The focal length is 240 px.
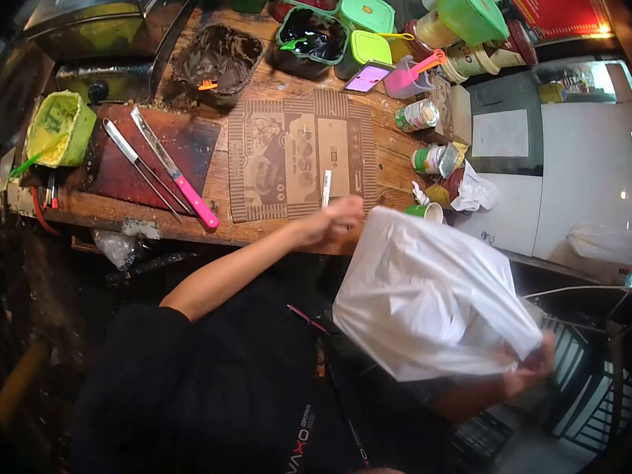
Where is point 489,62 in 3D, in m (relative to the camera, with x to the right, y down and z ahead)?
(0.444, -0.444, 0.375)

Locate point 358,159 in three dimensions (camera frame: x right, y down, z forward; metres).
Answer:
(0.101, -0.186, 0.560)

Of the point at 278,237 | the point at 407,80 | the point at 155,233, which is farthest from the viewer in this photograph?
the point at 407,80

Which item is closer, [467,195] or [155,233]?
[155,233]

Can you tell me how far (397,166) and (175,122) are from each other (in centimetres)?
54.4

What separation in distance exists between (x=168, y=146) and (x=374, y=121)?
0.486 m

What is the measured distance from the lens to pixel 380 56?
404mm

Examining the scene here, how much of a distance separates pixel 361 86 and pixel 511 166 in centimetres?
83.0

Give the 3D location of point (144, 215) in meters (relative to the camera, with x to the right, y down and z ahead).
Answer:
(-0.346, -0.041, 0.401)

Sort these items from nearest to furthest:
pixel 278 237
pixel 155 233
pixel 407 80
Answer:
pixel 278 237 < pixel 155 233 < pixel 407 80

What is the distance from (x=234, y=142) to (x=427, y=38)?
21.36 inches

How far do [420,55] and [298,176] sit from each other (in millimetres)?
473

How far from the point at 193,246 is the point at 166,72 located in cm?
41.3

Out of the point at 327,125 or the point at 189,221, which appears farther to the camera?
the point at 327,125

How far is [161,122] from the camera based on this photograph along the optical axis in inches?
14.45

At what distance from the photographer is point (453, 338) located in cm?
20.3

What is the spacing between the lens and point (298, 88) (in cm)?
47.7

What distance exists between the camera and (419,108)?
489mm

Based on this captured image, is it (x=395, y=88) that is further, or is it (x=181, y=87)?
(x=395, y=88)

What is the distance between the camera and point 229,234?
47.6 centimetres

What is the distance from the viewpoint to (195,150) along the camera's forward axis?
410mm

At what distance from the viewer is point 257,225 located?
1.632 ft

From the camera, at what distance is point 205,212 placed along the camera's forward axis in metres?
0.422
